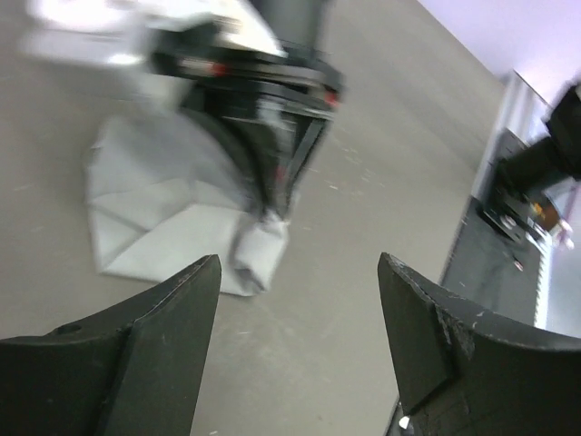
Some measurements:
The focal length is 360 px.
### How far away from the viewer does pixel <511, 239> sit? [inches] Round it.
Roughly 16 in.

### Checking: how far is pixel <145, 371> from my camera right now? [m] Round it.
Roughly 0.08 m.

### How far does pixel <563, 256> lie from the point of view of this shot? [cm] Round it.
Roughly 44 cm.

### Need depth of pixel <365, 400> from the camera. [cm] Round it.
Roughly 25 cm.

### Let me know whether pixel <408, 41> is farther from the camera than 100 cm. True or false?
False.

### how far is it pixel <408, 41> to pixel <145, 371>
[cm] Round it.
Roughly 57 cm.

